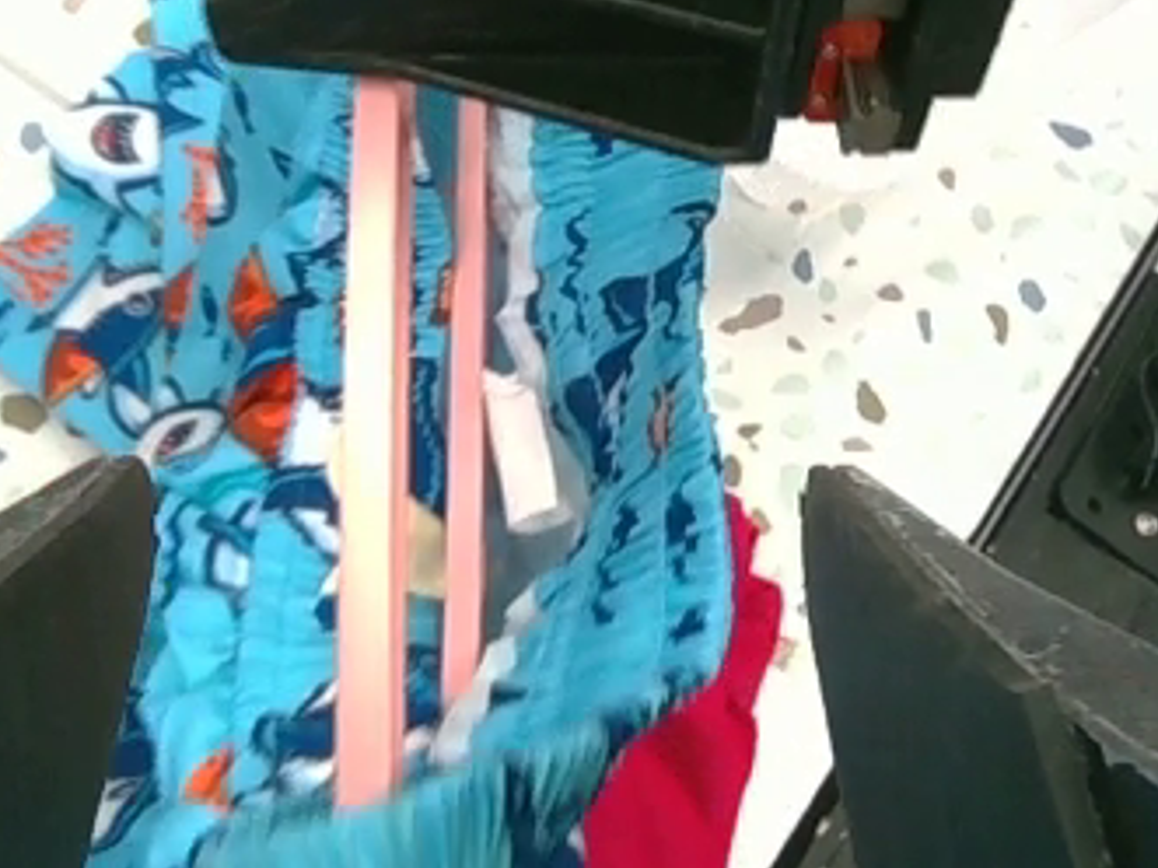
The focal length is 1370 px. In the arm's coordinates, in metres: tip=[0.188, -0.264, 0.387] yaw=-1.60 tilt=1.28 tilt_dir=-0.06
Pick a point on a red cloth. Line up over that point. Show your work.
Red cloth: at (662, 820)
Where the gripper would land: (396, 767)
Gap right in the image ≈ 0.094 m
Gap up in the image ≈ -0.017 m
Image right, in the arm's axes = (cos(yaw), sin(yaw)) = (cos(-1.60), sin(-1.60)) = (-0.029, -1.000)
Image up, in the arm's axes = (-sin(yaw), cos(yaw)) = (1.000, -0.029)
Move = gap right · image right + gap up · image up = 0.094 · (-0.029, -1.000) + (-0.017) · (1.000, -0.029) = (-0.020, -0.094) m
Goal = tip + move = (0.188, -0.264) + (-0.020, -0.094) = (0.168, -0.358) m
Length of the move = √((-0.020)² + (-0.094)²) = 0.096 m
Lined up to begin with (within 0.02 m)? 0.096 ≥ 0.02, so no
